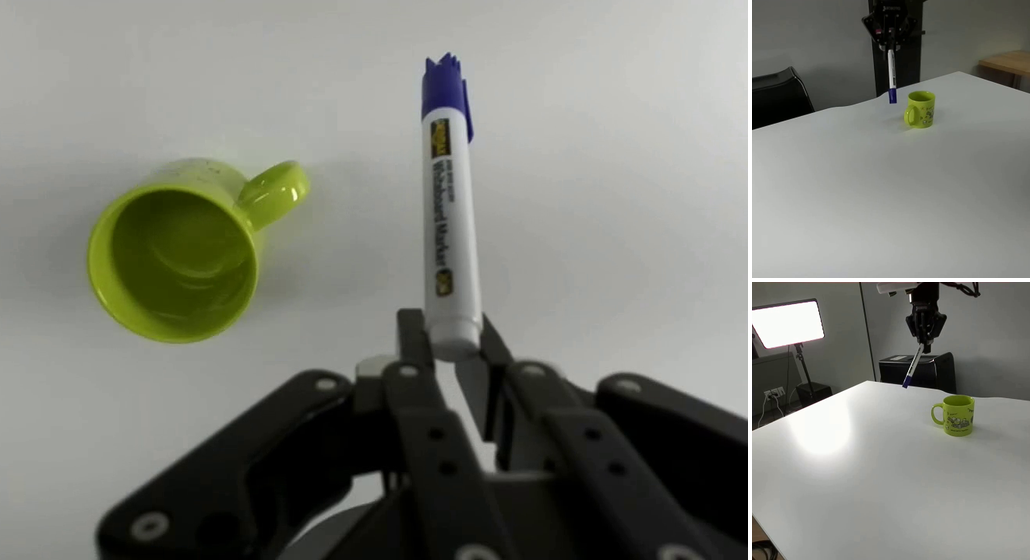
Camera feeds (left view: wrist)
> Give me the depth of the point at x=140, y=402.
41.3 cm
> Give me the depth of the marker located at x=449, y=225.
16.6 cm
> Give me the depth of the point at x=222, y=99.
34.6 cm
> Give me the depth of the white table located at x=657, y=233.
41.6 cm
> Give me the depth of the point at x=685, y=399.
12.1 cm
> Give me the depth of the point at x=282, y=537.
10.5 cm
